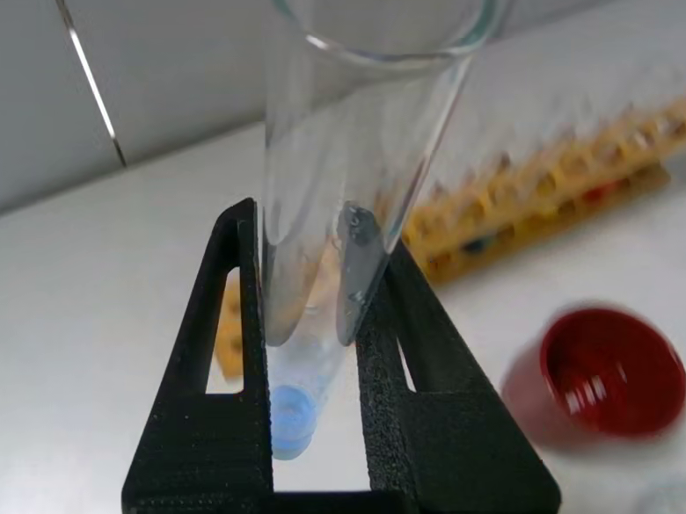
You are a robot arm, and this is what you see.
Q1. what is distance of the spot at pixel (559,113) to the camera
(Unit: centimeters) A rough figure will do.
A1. 57 centimeters

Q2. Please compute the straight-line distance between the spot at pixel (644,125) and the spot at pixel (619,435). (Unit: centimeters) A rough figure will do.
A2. 24 centimeters

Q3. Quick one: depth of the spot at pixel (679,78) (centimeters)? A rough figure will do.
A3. 60 centimeters

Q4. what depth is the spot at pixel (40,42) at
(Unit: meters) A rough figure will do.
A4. 0.37 meters

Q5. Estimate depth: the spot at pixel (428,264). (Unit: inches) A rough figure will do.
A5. 18 inches

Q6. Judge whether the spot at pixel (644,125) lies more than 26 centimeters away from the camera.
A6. yes

